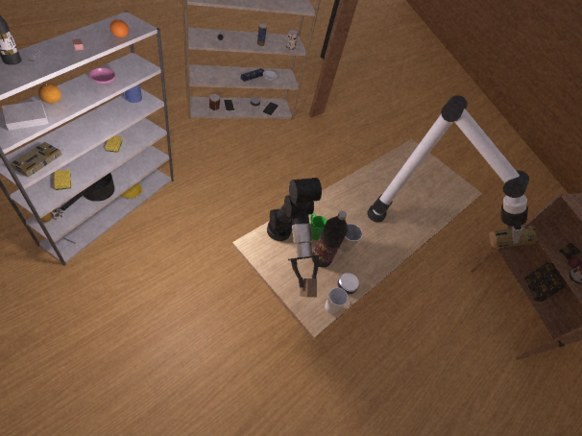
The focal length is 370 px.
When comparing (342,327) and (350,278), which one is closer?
(350,278)

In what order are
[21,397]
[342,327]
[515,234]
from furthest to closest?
1. [342,327]
2. [21,397]
3. [515,234]

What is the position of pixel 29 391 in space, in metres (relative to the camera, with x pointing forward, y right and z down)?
(1.666, -1.153, 0.764)

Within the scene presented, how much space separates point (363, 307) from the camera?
2.214m

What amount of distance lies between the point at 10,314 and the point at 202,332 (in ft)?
3.024

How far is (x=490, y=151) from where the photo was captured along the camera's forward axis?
125.0 centimetres

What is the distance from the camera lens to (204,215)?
7.891 ft

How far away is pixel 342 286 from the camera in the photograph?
1489mm

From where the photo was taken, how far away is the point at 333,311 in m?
1.420

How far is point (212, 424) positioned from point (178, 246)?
98.6 cm

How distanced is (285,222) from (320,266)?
0.782 ft

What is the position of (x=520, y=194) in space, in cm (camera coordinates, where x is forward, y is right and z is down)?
(124.4, 76.8, -7.8)

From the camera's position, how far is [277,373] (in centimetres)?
190.1

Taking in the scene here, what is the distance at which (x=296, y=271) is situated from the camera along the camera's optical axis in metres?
1.329

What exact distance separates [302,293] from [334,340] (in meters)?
0.840

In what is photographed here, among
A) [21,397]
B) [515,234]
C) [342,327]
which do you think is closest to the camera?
[515,234]

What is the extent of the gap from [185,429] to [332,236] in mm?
1117

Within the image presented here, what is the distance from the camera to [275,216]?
151.1 cm

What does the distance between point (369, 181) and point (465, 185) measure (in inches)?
22.45

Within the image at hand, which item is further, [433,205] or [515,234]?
[433,205]

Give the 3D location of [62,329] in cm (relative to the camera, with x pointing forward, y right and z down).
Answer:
(184.3, -111.3, 54.7)

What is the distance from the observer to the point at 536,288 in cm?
246.2

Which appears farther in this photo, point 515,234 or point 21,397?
point 21,397
